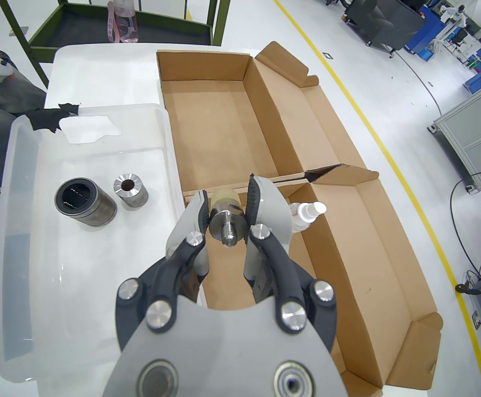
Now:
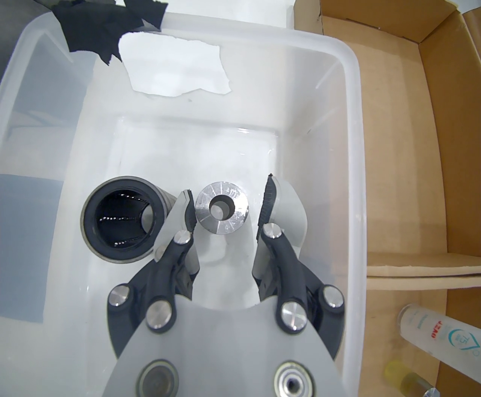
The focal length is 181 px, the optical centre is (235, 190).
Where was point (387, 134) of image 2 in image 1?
[228, 134]
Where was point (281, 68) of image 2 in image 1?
[140, 118]
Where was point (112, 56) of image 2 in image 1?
[57, 129]
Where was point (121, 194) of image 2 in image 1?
[73, 189]
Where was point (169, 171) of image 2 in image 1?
[100, 184]
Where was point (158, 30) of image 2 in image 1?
[77, 115]
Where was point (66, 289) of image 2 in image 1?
[44, 269]
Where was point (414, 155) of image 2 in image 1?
[248, 141]
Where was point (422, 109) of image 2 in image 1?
[249, 116]
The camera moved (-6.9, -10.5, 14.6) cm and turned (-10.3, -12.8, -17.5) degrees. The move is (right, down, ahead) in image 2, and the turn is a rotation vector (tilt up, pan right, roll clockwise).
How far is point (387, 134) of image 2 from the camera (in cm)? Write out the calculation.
In image 1: (228, 134)
Lens distortion: too large to triangulate
Estimated depth ≈ 20.6 cm
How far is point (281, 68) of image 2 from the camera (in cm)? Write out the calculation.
In image 1: (140, 118)
Lens distortion: small
Corrected for the turn = (140, 118) rotated by (10.3, 12.8, 17.5) degrees = (210, 64)
Parallax in x = 210 - 281 = -71 px
Pixels from centre = 210 - 235 = -25 px
Depth = (focal length * move right - pixels from centre * move ahead) / parallax = (181 * (-6.9) - (-25) * 14.6) / (-71) = (-1248.9 - (-365)) / (-71) = -883.9 / (-71) = 12.4 cm
